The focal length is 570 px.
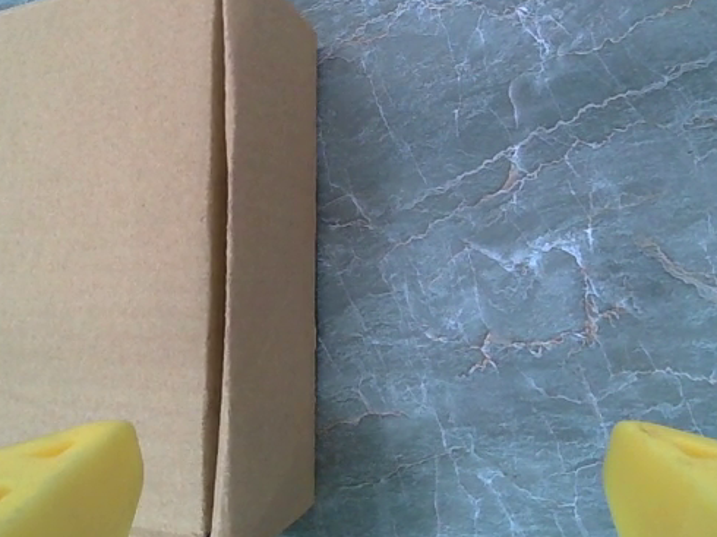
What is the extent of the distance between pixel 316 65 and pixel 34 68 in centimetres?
9.8

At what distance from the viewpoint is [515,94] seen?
0.171 meters

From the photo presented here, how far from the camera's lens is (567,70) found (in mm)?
165

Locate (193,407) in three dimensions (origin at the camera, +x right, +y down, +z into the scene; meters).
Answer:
(-0.045, 0.038, 0.161)

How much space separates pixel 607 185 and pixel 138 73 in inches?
5.70

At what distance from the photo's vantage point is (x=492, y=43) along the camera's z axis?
0.174 meters

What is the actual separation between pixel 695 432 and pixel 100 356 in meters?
0.171

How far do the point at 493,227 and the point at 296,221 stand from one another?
0.208ft

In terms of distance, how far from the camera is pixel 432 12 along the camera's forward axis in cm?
18.2

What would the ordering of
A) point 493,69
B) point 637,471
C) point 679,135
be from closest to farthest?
1. point 637,471
2. point 679,135
3. point 493,69

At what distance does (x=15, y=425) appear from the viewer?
19.6 cm

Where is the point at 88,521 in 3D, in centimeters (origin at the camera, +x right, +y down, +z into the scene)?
(-3.8, 3.5, 8.2)

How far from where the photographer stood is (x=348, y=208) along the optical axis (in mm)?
193

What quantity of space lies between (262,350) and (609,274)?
0.102m

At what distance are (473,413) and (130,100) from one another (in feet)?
0.467

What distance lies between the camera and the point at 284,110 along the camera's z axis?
183 millimetres

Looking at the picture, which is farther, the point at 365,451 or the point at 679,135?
the point at 365,451

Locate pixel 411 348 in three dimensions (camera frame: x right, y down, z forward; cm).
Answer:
(1.7, 2.5, 18.2)

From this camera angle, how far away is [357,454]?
0.620ft

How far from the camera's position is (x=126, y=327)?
174 mm

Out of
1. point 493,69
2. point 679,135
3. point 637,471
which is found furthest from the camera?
point 493,69

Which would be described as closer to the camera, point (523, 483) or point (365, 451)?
point (523, 483)
